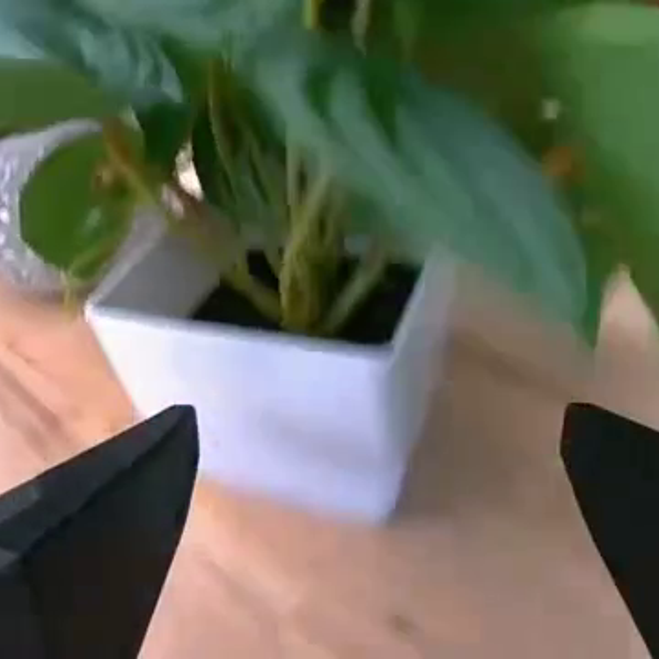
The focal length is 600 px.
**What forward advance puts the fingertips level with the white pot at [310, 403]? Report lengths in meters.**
Roughly 0.023 m.

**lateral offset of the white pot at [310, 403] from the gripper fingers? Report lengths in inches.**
0.6 in left, approximately.

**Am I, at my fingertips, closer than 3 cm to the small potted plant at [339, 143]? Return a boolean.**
false

